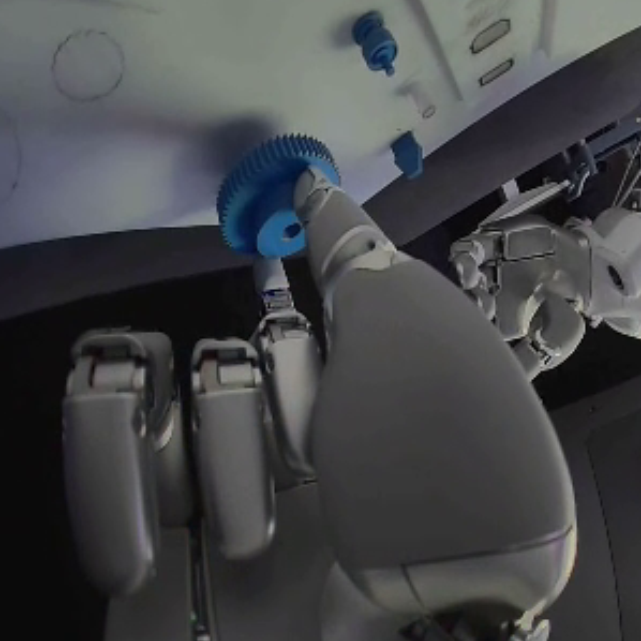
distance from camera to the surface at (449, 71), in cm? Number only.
12.8
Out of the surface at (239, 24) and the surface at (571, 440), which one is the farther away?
surface at (571, 440)
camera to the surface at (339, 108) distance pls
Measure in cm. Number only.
13.3
